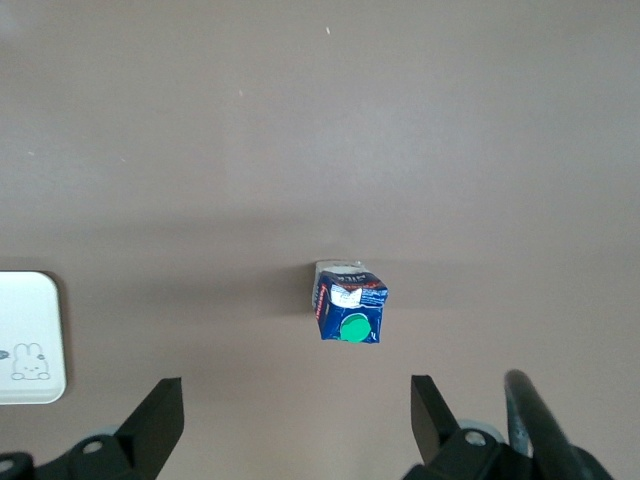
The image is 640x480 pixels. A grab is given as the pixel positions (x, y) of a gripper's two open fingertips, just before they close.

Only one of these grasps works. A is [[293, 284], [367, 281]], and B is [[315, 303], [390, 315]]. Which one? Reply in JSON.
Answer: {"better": "B", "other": "finger_hits_object"}

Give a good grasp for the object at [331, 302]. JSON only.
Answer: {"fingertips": [[315, 306], [389, 312]]}

